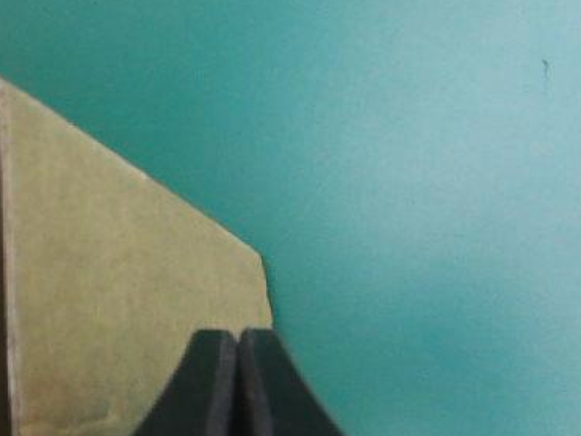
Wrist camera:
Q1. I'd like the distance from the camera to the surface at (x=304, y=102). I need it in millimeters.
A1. 289mm

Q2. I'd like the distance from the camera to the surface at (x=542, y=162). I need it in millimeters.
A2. 270mm

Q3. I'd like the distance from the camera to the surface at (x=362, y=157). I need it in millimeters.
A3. 283mm

